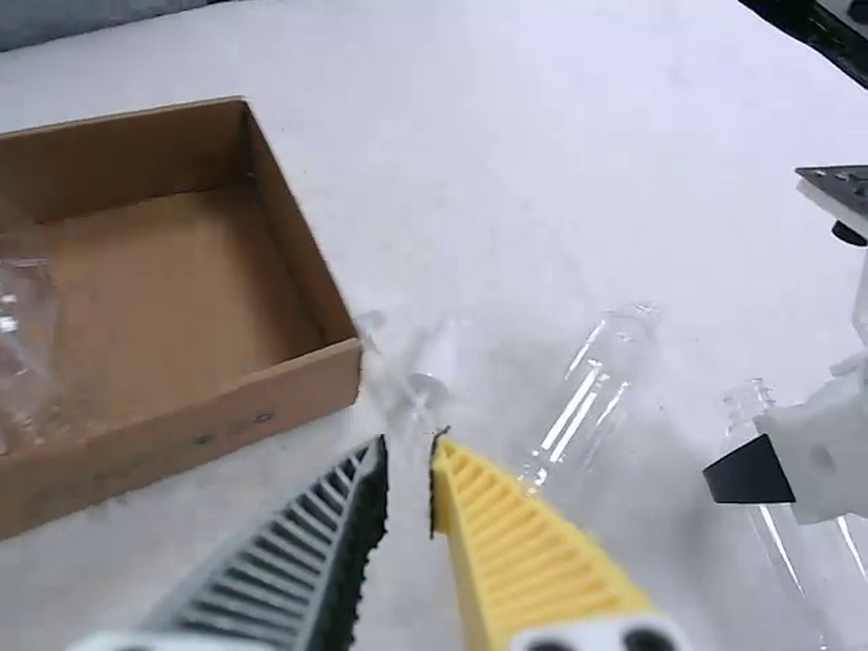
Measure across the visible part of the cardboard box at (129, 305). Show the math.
Physical span: about 16.3 cm
Opposite edges: (62, 125), (190, 467)
Apparent span = sqrt((190 - 62)^2 + (467 - 125)^2) = 365 px
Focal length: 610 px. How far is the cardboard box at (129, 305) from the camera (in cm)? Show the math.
Distance from the camera = focal length * physical span / apparent span = 610 * 16.3 / 365 = 27.2 cm
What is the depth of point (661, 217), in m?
0.371
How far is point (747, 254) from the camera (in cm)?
37.3
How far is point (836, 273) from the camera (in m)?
0.382
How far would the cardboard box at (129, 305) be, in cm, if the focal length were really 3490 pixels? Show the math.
Distance from the camera = focal length * physical span / apparent span = 3490 * 16.3 / 365 = 155.9 cm
